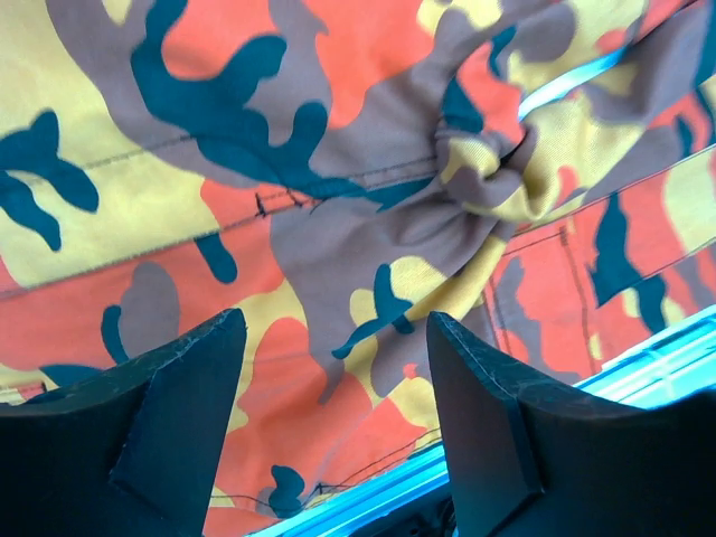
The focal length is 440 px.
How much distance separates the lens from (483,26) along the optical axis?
0.676 ft

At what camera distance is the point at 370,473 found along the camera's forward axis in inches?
11.20

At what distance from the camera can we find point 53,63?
178 mm

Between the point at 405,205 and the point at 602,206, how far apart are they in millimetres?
122

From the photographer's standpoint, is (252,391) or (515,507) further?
(252,391)

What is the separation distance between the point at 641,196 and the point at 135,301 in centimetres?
29.0

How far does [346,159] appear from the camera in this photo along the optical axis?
209mm

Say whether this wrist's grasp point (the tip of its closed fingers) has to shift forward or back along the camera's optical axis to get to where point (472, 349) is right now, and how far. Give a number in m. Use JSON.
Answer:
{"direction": "back", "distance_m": 0.044}

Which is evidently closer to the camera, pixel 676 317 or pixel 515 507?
pixel 515 507

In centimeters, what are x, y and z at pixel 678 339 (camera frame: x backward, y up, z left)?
(-30.3, -4.7, -23.0)

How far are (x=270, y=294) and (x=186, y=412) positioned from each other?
0.440ft

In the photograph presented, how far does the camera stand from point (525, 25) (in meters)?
0.20

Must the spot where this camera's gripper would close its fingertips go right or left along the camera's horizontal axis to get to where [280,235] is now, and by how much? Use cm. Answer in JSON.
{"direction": "left", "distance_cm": 3.0}

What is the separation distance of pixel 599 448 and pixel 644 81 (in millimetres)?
239

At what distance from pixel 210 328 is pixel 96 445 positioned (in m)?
0.06

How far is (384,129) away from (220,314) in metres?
0.12

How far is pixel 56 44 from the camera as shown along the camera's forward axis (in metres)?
0.18

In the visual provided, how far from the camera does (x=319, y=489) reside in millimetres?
274

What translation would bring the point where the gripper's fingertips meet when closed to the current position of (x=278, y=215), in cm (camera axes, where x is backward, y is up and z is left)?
(-7.0, 4.5, 3.0)

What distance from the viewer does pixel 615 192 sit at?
253 mm

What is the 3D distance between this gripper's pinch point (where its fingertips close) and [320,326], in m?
0.09

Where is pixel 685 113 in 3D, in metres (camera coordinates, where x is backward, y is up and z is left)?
(-0.243, 0.089, -0.188)

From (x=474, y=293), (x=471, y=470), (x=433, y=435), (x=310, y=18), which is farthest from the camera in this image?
(x=433, y=435)

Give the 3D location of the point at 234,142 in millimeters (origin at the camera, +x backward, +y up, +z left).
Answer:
(-201, 60, 53)

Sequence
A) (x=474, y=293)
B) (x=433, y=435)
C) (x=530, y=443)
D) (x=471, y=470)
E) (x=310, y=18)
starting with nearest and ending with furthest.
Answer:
(x=530, y=443) → (x=471, y=470) → (x=310, y=18) → (x=474, y=293) → (x=433, y=435)

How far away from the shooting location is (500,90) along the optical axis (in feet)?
0.64
